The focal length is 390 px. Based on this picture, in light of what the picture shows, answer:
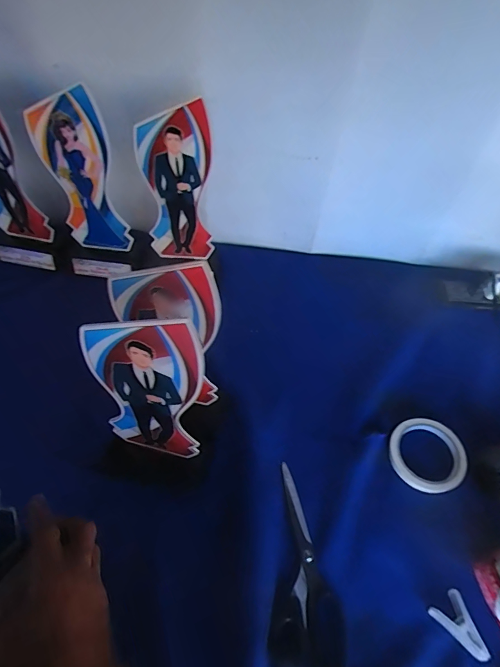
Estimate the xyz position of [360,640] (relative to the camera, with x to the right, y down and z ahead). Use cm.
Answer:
(11.5, 31.9, 40.2)

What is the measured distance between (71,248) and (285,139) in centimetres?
39.1

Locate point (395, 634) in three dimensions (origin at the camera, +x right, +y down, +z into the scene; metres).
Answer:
(0.154, 0.318, 0.409)

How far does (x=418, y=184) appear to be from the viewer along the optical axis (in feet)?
2.075

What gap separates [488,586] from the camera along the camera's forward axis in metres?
0.436

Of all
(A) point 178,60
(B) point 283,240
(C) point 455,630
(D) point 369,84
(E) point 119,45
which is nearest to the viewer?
(C) point 455,630

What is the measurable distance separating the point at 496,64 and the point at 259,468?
1.948 ft

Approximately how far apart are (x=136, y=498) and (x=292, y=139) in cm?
54.6

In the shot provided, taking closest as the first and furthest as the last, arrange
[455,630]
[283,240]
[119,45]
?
[455,630]
[119,45]
[283,240]

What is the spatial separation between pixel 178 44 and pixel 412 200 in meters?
0.434

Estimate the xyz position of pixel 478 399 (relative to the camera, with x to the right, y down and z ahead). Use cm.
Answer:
(33.3, 9.6, 56.4)

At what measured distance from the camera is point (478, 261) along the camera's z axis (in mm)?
739

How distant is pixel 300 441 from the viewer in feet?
1.723

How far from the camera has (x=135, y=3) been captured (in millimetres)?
380

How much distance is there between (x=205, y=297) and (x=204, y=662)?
0.365m

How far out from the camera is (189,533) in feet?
1.531

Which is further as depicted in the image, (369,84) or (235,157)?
(235,157)

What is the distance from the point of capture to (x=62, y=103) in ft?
1.473

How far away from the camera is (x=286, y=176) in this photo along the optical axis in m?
0.631

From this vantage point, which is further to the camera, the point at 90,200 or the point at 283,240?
the point at 283,240

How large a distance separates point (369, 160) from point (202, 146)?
0.893 feet

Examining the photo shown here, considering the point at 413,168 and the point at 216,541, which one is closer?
the point at 216,541

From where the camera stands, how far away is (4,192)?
0.569 metres
